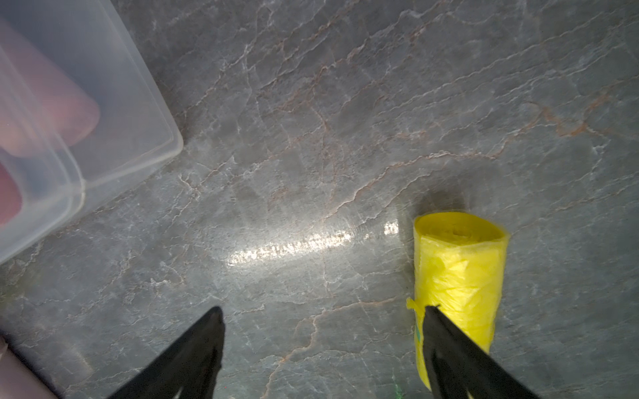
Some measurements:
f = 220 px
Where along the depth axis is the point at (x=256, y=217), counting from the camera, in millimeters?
184 millimeters
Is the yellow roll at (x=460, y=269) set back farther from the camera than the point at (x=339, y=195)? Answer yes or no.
No
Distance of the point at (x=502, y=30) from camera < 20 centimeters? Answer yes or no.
Yes
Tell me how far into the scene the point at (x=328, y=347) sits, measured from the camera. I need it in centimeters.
22.4 centimeters
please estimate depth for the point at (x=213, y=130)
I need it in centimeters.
16.5 centimeters
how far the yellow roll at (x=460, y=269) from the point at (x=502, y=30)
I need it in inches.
5.2 inches
